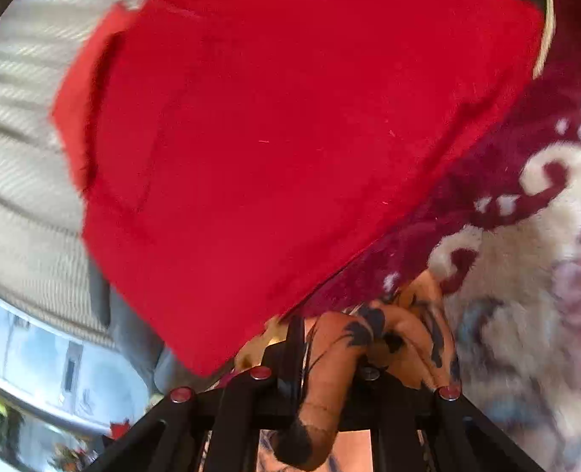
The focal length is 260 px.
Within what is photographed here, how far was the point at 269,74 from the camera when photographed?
0.21m

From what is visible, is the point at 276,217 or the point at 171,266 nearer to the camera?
the point at 276,217

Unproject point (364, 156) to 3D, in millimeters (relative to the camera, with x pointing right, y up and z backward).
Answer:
(70, 77, -235)

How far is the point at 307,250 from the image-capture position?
0.30 meters

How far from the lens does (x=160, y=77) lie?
25.8cm

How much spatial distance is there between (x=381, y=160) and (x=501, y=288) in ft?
0.52

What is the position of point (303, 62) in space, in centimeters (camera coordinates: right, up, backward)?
(0.9, 16.0, -20.0)

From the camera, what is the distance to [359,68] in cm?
19.0

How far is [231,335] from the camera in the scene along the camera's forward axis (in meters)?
0.40

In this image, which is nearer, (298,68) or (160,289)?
(298,68)

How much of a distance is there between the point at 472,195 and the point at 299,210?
0.18m

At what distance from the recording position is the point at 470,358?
124mm

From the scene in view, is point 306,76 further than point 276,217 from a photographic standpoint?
No

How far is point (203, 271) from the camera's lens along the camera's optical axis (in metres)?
0.37

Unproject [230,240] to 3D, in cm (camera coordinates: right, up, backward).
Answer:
(-7.7, -0.6, -33.0)

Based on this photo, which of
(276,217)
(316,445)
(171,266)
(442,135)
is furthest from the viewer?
(171,266)

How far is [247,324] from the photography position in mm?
376

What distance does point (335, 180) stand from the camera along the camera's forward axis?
255 millimetres

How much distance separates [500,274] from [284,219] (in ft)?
0.73

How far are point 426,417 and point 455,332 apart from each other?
4.40 inches

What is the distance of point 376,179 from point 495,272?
0.14 metres

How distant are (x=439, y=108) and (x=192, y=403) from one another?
10.46 inches

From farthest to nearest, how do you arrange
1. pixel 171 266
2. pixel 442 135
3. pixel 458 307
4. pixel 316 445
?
pixel 171 266, pixel 442 135, pixel 458 307, pixel 316 445
